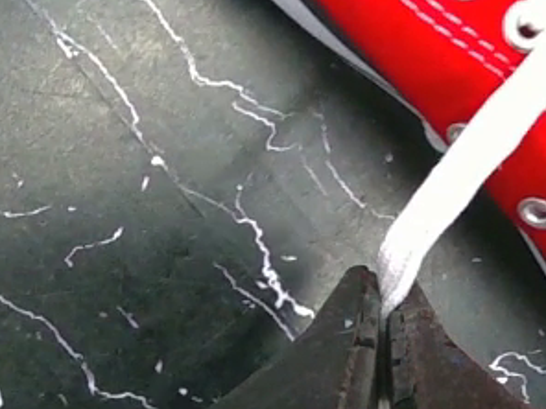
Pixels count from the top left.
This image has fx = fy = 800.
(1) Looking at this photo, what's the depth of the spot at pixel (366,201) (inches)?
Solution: 7 inches
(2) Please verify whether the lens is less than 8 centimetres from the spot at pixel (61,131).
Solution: No
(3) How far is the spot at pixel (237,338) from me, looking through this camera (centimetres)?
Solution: 18 centimetres
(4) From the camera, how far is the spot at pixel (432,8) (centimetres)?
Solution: 14 centimetres
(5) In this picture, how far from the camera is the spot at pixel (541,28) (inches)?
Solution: 6 inches
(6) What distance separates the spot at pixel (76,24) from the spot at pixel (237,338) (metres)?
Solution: 0.08 metres
